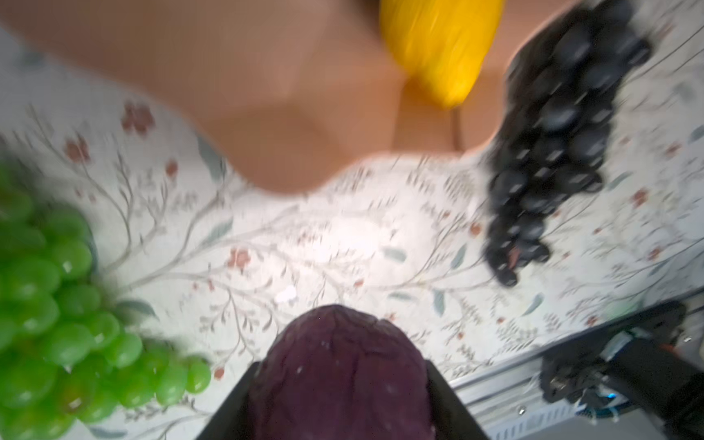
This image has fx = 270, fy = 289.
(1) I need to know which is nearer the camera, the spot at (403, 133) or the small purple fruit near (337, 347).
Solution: small purple fruit near (337, 347)
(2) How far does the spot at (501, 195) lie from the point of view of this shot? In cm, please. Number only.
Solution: 20.7
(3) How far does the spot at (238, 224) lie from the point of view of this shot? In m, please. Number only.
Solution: 0.180
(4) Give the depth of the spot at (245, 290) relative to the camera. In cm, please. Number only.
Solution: 19.6
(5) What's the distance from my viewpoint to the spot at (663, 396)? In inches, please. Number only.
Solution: 10.9
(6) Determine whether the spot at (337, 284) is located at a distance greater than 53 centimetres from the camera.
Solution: no
